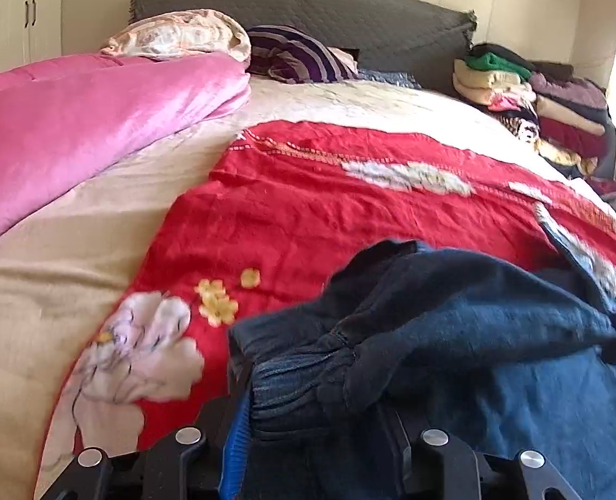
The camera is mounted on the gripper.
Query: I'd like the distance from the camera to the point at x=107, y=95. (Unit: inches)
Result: 17.8 in
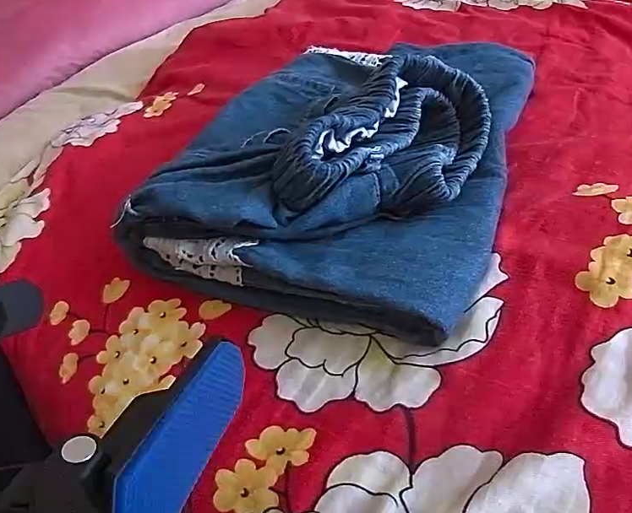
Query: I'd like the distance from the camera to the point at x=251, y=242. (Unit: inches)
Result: 9.4 in
